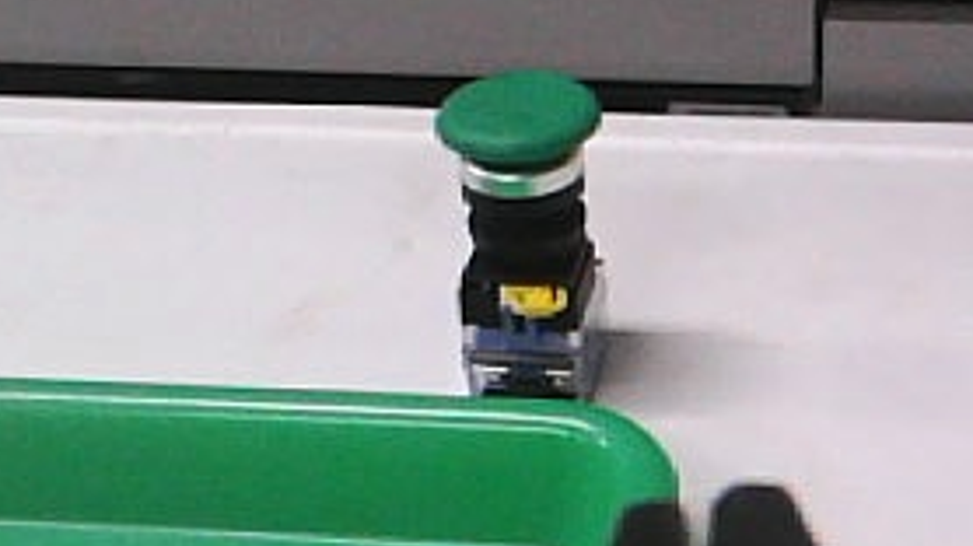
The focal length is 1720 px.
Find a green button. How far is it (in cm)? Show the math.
Position in the image: (516, 124)
Endpoints: (439, 120), (596, 120)
Size in pixels = 596 - 439 = 157 px
Actual size: about 3.6 cm
Depth = focal length * actual size / size in pixels = 1720 * 3.6 / 157 = 39.4 cm
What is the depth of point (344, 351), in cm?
44.6
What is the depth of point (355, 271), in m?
0.481
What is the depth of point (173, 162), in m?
0.537
